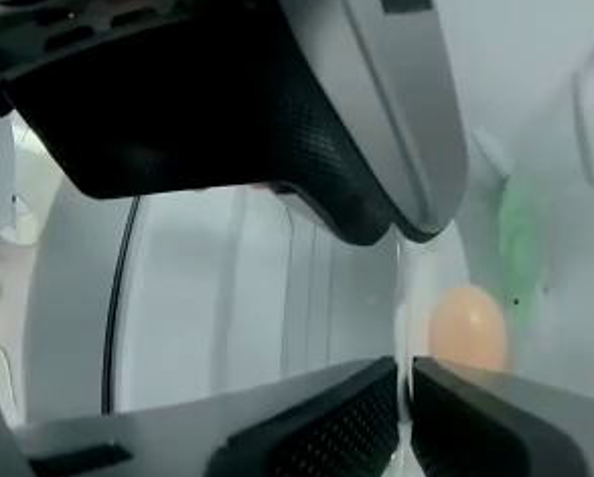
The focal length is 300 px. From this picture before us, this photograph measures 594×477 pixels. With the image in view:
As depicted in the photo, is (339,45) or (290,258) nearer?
(339,45)

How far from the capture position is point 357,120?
73 mm

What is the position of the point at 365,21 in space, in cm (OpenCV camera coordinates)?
(1.2, -4.7, 5.7)

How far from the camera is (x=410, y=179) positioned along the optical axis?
8.1 centimetres

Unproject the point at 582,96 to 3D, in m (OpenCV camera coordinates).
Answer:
(0.231, -0.122, 0.165)

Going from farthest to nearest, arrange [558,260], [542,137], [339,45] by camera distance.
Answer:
[558,260] → [542,137] → [339,45]

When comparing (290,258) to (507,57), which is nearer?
(507,57)

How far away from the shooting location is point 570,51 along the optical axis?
13.5 centimetres

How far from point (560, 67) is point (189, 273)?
325mm

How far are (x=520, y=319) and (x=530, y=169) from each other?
205mm

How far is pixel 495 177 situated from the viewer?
30.3 cm

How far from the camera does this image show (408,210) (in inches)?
3.46

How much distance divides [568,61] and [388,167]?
0.212m

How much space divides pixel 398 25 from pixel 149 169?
0.081 metres

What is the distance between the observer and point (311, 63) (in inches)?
2.66

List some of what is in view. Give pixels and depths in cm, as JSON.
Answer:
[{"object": "egg", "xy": [467, 327], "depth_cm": 12.6}]

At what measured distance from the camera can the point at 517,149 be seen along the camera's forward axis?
0.257 metres

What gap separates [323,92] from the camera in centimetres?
7.1
